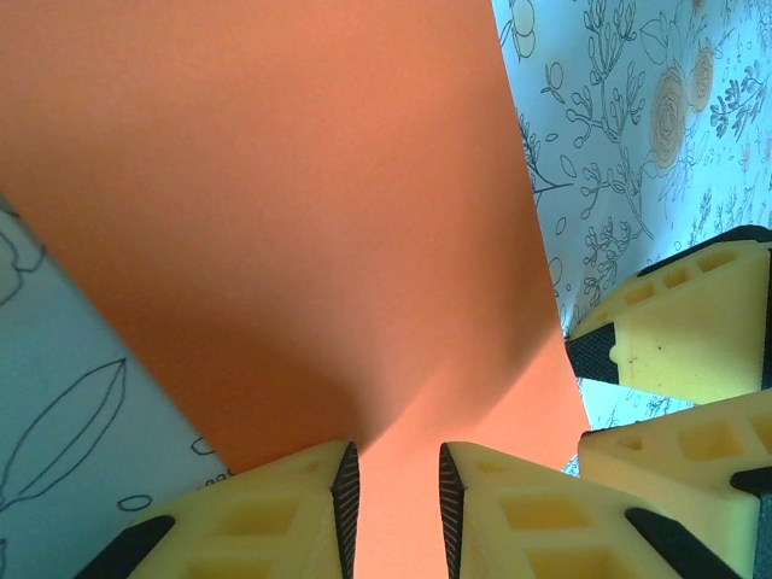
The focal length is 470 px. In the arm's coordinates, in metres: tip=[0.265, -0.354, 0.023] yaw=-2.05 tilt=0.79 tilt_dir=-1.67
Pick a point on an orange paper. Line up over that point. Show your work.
Orange paper: at (282, 187)
Going straight down, the gripper lands at: (373, 448)
Gap right in the image ≈ -0.019 m
Gap up in the image ≈ 0.053 m
Image right, in the arm's axes = (cos(yaw), sin(yaw)) = (cos(-2.05), sin(-2.05)) = (-0.461, -0.887)
Image up, in the arm's axes = (-sin(yaw), cos(yaw)) = (0.887, -0.461)
Move = gap right * image right + gap up * image up = -0.019 * (-0.461, -0.887) + 0.053 * (0.887, -0.461) = (0.056, -0.008) m
Target = tip + move = (0.265, -0.354) + (0.056, -0.008) = (0.321, -0.362) m
Distance to move = sqrt(0.056^2 + (-0.008)^2) = 0.057 m
Lined up before the move (within 0.02 m)? 0.057 >= 0.02, so no
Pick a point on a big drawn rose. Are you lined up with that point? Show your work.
Big drawn rose: at (668, 111)
Going straight down, the gripper lands at: (373, 448)
Gap right in the image ≈ 0.155 m
Gap up in the image ≈ 0.084 m
Image right, in the arm's axes = (cos(yaw), sin(yaw)) = (cos(-2.05), sin(-2.05)) = (-0.461, -0.887)
Image up, in the arm's axes = (-sin(yaw), cos(yaw)) = (0.887, -0.461)
Move = gap right * image right + gap up * image up = 0.155 * (-0.461, -0.887) + 0.084 * (0.887, -0.461) = (0.003, -0.176) m
Target = tip + move = (0.265, -0.354) + (0.003, -0.176) = (0.268, -0.530) m
Distance to move = sqrt(0.003^2 + (-0.176)^2) = 0.176 m
Lined up (within 0.02 m)? 0.176 >= 0.02, so no
